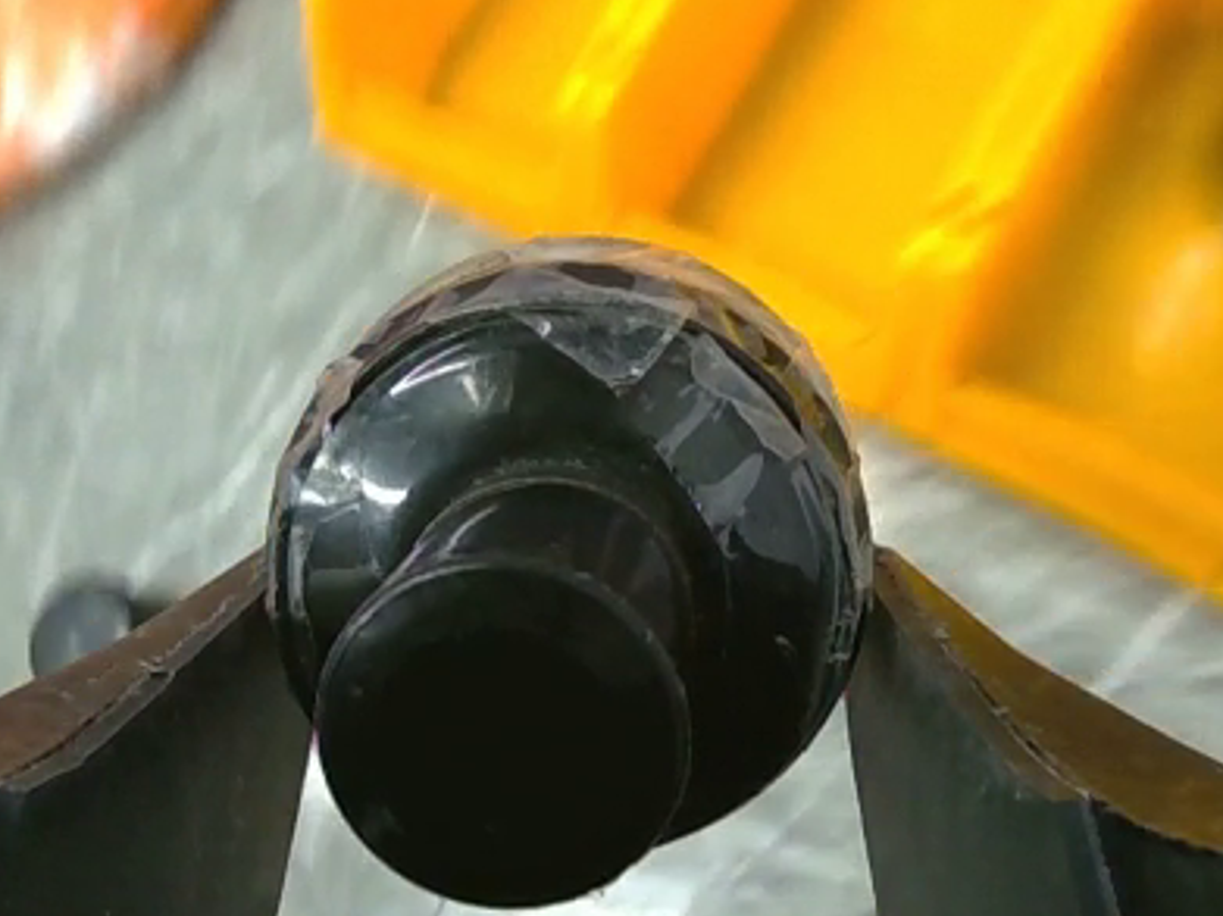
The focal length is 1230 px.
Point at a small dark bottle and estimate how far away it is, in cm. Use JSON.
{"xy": [570, 536], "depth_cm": 9.7}
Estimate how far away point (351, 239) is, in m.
0.488
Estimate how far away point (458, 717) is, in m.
0.089
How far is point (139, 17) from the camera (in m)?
0.504
